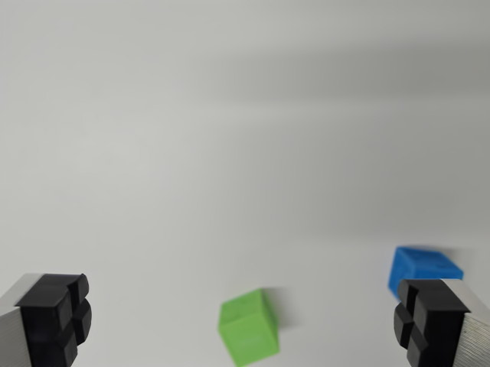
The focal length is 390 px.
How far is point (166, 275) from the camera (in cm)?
47.1
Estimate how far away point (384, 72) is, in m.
0.408
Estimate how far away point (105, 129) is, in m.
0.428
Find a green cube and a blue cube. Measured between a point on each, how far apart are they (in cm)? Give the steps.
Green cube: pixel (247, 319), depth ≈ 42.9 cm
Blue cube: pixel (412, 263), depth ≈ 41.8 cm
Offset across the image ≈ 18.8 cm
Depth offset = 42.9 - 41.8 = 1.1 cm
Straight-line distance = √(offset across the image² + depth offset²) = √(18.8² + 1.1²) = 18.8 cm
